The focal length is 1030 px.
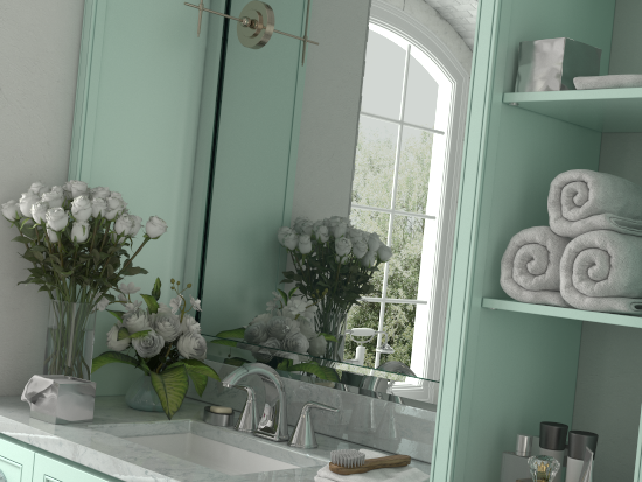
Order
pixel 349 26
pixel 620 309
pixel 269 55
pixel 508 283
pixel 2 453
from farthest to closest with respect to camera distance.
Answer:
pixel 269 55
pixel 349 26
pixel 2 453
pixel 508 283
pixel 620 309

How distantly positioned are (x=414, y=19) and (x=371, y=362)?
93 cm

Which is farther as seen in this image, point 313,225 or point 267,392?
point 313,225

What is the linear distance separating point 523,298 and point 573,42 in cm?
51

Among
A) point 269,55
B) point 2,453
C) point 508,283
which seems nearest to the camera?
point 508,283

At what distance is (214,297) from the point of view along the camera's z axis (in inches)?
130

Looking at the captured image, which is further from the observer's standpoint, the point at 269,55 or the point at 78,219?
the point at 269,55

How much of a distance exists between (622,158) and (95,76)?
1611mm

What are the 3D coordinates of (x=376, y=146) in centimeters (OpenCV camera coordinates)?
(15, -26, 286)

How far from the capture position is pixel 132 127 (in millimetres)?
3239

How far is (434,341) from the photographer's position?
2653 mm

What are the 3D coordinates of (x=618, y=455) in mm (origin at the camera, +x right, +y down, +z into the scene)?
(661, 478, 2259)

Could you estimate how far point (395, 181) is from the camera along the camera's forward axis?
2795 mm

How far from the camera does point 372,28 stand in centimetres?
290

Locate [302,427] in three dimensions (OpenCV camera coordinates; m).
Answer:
(-0.05, 0.49, 2.69)

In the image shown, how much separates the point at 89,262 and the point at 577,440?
148 centimetres

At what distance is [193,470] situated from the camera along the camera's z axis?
2300mm

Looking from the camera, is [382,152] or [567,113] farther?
[382,152]

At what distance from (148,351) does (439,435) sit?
1.14m

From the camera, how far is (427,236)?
8.85 ft

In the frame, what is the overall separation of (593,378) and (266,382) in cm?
89

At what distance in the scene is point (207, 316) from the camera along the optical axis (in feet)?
10.9

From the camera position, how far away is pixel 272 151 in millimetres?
3163
